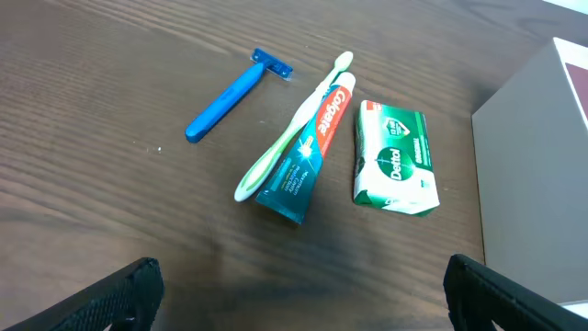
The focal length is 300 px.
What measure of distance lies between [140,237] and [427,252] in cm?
19.3

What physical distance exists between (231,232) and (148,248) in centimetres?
5.0

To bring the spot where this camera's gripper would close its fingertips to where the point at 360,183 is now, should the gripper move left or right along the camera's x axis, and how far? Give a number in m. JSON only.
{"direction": "right", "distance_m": 0.045}

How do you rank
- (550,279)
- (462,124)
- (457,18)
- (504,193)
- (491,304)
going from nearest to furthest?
(491,304) < (550,279) < (504,193) < (462,124) < (457,18)

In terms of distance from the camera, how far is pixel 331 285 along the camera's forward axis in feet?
0.617

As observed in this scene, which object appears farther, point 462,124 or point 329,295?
point 462,124

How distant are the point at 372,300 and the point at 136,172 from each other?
176mm

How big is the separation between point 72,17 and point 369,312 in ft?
1.112

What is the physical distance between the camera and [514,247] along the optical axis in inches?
7.60

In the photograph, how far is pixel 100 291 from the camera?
6.9cm

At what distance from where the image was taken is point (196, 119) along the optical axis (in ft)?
0.720

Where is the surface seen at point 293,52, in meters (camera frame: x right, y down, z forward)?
(-0.003, -0.112, 0.296)

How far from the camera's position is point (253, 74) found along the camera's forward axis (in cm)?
24.9

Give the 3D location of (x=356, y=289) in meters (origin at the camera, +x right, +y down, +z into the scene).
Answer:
(0.038, 0.079, 0.190)

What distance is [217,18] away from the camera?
299mm

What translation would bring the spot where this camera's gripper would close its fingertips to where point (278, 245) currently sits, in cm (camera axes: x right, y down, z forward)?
(-1.0, 1.8, 9.9)

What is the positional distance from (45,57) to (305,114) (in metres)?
0.211

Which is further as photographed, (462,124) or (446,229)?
(462,124)

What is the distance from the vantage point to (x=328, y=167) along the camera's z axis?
0.234 metres

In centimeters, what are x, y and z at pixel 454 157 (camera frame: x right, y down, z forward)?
(14.2, -0.7, 26.6)

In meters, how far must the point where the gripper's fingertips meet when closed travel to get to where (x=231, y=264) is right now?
0.099

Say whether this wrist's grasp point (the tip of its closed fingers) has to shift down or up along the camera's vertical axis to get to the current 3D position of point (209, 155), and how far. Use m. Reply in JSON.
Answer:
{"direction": "up", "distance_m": 0.041}

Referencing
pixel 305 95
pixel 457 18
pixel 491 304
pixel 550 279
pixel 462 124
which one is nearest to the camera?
pixel 491 304

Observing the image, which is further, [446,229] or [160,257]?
[446,229]

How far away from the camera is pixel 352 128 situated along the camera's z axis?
0.852 ft

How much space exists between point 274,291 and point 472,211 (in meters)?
0.172

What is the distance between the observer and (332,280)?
19.0 cm
